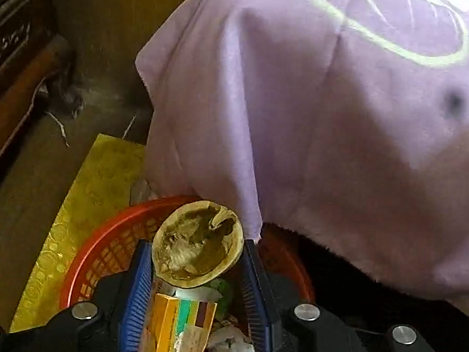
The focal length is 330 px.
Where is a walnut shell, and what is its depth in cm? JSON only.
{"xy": [199, 251], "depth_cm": 12.7}
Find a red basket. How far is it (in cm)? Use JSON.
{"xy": [100, 258], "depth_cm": 27.8}
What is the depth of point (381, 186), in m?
0.18
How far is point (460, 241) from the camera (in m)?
0.15
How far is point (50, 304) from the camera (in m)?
0.39
